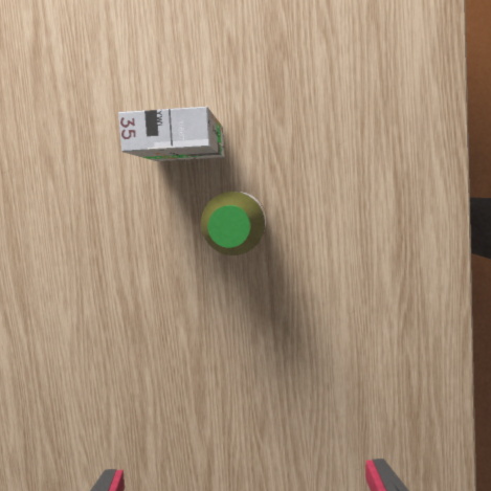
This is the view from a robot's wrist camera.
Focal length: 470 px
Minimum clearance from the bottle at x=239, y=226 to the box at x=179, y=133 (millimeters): 33
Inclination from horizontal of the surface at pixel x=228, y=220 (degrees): 0
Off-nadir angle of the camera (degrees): 7
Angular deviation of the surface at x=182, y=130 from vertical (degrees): 90
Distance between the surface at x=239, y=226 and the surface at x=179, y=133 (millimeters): 78
